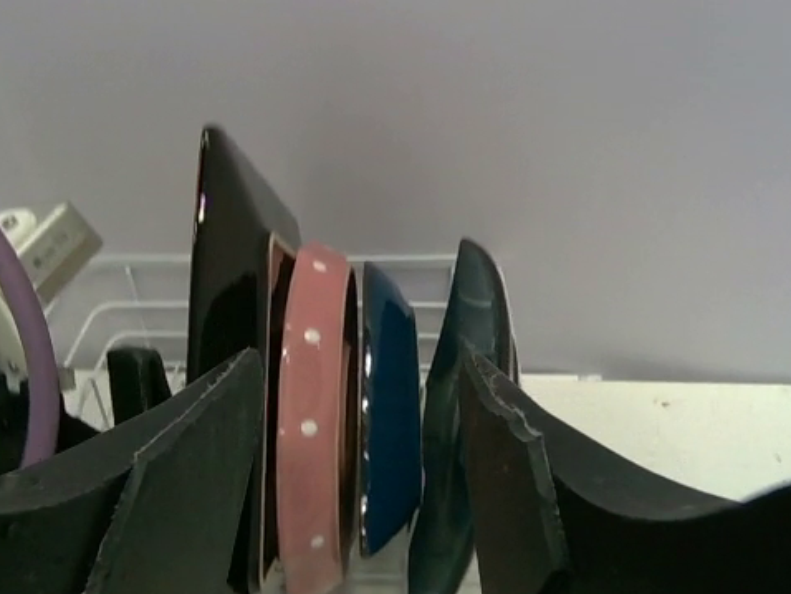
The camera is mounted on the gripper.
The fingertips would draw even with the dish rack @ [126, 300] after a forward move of 8.9 inches.
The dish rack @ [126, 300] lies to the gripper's left.
